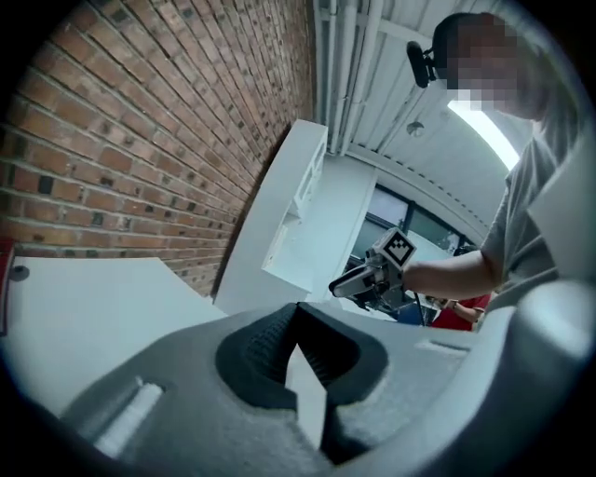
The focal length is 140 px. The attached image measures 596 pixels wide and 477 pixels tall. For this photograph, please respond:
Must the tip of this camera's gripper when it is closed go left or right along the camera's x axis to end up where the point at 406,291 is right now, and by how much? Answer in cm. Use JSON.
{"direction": "right", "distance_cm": 22.7}

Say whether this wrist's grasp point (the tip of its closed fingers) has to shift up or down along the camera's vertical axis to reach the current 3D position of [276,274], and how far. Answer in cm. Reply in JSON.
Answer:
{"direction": "down", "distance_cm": 18.4}

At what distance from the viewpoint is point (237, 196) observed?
0.838 metres

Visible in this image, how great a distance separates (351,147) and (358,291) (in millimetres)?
2527

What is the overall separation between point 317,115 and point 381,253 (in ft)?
6.399

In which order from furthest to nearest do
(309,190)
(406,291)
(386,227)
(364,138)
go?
(386,227) > (364,138) > (309,190) > (406,291)

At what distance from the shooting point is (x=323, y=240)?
2.112 meters

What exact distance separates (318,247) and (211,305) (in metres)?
1.840

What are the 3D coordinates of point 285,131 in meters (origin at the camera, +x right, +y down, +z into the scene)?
(-0.100, -0.865, 0.982)

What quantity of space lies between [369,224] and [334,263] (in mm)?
964

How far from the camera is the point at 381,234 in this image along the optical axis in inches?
91.21

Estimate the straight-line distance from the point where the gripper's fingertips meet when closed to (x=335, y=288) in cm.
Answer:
18.4

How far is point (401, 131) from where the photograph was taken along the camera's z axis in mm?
1362

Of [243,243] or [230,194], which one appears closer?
[230,194]

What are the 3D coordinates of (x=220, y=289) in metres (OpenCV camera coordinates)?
(-0.570, 0.378, 0.927)

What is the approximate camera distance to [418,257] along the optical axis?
7.207 feet

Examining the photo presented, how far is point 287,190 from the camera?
2.965ft

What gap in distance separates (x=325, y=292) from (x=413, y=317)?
1436 millimetres

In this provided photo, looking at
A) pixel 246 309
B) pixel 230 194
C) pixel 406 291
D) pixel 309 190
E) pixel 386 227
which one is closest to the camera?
pixel 406 291

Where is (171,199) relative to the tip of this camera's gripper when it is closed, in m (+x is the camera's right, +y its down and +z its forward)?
(-0.494, -0.202, 0.317)

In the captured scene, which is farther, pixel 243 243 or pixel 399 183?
pixel 399 183

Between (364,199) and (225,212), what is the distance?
6.718ft

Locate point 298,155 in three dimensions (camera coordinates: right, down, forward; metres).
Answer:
(0.005, -0.586, 0.908)

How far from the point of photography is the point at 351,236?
6.875 feet

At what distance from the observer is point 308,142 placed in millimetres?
905

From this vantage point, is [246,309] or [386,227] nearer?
[246,309]

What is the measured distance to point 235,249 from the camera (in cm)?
92.3
